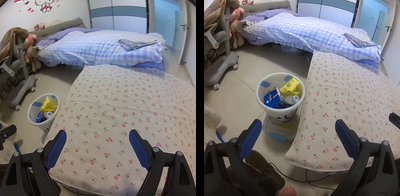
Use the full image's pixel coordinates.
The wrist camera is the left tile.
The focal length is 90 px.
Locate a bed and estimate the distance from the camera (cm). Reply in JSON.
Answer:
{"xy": [105, 45], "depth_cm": 58.0}

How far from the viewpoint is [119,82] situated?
0.416 m

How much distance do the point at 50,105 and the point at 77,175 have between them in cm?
27.9

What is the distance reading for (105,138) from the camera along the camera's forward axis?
24.4 cm

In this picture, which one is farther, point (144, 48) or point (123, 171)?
point (144, 48)

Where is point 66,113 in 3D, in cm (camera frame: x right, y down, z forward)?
(-11.8, 5.5, 33.1)

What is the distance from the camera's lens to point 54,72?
1265 mm

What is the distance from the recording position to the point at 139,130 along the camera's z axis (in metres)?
0.249

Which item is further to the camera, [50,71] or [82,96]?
[50,71]

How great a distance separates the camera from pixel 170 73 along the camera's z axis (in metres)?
1.094

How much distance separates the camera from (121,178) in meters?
0.157

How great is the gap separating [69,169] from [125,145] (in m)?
0.167

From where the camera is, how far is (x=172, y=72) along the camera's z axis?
1109 millimetres

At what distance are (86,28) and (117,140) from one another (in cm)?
263.6

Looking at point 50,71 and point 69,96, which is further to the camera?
point 50,71

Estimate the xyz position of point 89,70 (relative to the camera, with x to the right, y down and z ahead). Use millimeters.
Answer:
(-47, -159, 530)

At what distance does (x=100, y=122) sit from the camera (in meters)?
0.282

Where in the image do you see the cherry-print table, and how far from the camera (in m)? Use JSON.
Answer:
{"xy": [127, 105], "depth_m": 0.318}

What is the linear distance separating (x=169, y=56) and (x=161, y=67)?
2033 millimetres
